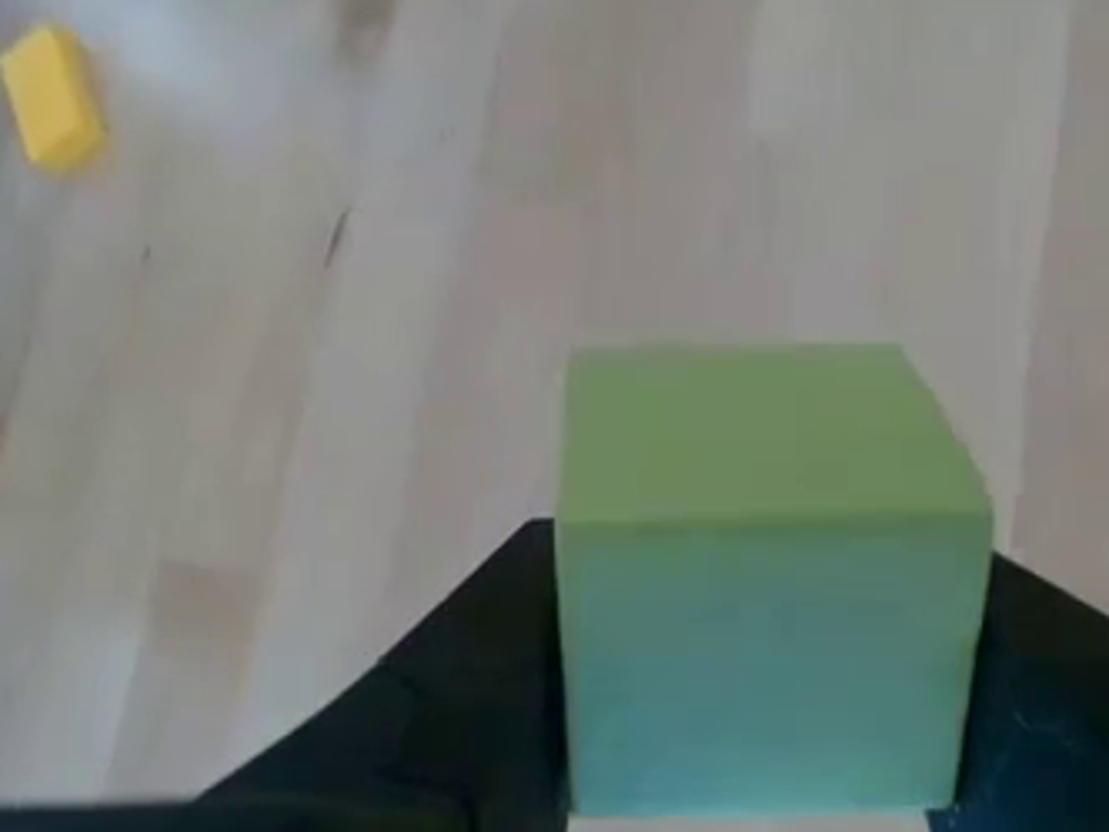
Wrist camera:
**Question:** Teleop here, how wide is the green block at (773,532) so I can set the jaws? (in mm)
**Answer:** 33mm

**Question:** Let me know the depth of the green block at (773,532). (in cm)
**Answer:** 8.2cm

